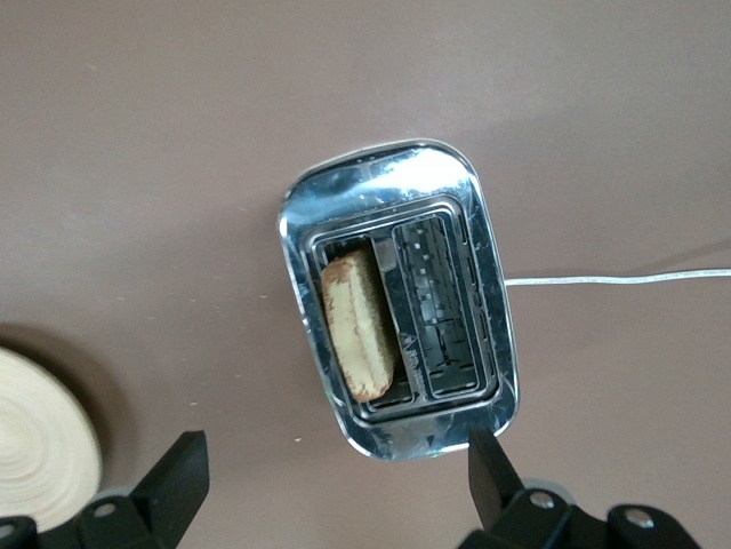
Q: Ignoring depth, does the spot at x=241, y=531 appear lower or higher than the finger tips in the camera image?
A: lower
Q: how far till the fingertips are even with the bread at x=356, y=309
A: about 0.145 m
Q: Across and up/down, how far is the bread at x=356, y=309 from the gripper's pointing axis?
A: right: 0.004 m, then up: 0.020 m
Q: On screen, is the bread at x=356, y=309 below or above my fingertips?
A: above
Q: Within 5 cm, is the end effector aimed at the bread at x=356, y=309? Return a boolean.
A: true
